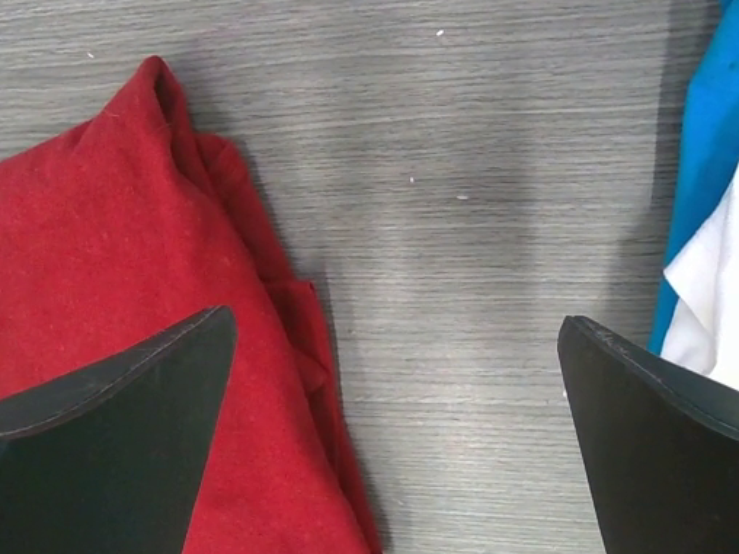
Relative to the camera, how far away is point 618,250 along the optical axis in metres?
0.22

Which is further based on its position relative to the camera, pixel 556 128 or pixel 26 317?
pixel 26 317

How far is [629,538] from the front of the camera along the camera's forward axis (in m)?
0.10

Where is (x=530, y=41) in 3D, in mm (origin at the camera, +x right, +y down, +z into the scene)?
(61, -89, 209)

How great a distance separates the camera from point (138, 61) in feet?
0.81

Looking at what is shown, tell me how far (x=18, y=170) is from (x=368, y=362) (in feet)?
0.53

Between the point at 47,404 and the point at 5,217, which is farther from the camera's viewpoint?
the point at 5,217

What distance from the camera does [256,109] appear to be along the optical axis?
24.0 centimetres

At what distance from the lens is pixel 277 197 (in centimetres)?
24.6

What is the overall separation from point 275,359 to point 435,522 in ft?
0.36

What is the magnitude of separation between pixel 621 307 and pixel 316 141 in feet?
0.46

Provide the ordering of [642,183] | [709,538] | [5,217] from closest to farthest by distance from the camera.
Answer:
1. [709,538]
2. [642,183]
3. [5,217]

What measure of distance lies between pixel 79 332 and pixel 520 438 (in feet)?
0.62

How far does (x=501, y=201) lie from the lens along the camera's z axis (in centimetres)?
22.3

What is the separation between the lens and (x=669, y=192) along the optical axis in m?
0.21

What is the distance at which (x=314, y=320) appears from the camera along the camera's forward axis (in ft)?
0.81

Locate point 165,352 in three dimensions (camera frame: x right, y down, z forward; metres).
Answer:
(-0.039, 0.014, 0.112)

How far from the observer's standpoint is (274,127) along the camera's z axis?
0.24 m

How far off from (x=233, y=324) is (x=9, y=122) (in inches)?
7.61

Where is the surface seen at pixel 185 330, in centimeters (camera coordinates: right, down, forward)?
(-3.9, 1.1, 12.5)

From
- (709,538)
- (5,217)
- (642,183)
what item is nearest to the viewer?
(709,538)

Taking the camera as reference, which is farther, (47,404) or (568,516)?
(568,516)

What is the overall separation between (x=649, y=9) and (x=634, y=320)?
0.12 meters
